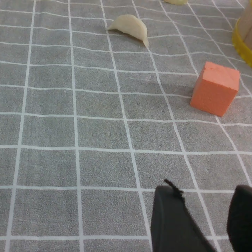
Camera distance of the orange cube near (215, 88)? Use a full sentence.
The camera sees the orange cube near (215, 88) at a depth of 12.0 inches.

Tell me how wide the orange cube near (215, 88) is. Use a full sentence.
The estimated width of the orange cube near (215, 88) is 1.5 inches.

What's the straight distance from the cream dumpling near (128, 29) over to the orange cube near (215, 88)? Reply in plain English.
Straight-line distance, the cream dumpling near (128, 29) to the orange cube near (215, 88): 6.3 inches.

